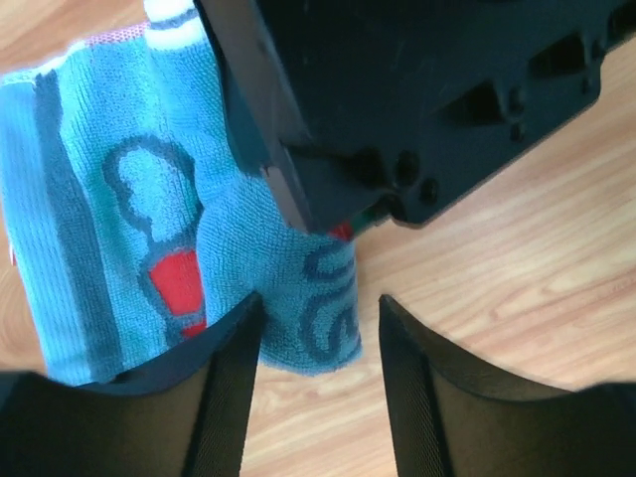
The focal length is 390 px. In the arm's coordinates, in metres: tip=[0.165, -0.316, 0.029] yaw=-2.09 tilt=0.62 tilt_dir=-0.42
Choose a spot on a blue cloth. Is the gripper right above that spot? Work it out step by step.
Blue cloth: pixel (140, 231)
Going straight down, the gripper lands at: (321, 294)
Gap right in the image ≈ -0.069 m
Gap up in the image ≈ 0.024 m
Image right, in the arm's axes = (cos(yaw), sin(yaw)) = (cos(-2.09), sin(-2.09)) = (-0.496, -0.868)
Image up, in the arm's axes = (-sin(yaw), cos(yaw)) = (0.868, -0.496)
Move = gap right × image right + gap up × image up = -0.069 × (-0.496, -0.868) + 0.024 × (0.868, -0.496) = (0.055, 0.048) m
Goal = tip + move = (0.165, -0.316) + (0.055, 0.048) = (0.220, -0.268) m
Length of the move = √(0.055² + 0.048²) = 0.073 m
Lined up (within 0.02 m)? 0.073 ≥ 0.02, so no
